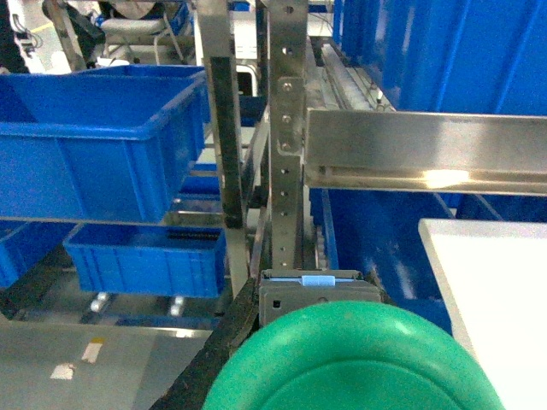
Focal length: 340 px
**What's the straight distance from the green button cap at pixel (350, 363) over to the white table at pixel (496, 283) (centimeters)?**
44.1 cm

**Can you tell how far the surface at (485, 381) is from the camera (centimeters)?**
6.7 cm

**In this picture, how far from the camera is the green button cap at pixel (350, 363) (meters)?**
0.075 m

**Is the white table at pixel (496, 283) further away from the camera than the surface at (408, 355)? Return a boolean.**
True

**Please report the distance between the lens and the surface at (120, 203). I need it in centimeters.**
55.6 cm

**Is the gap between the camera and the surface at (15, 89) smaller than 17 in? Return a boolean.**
False

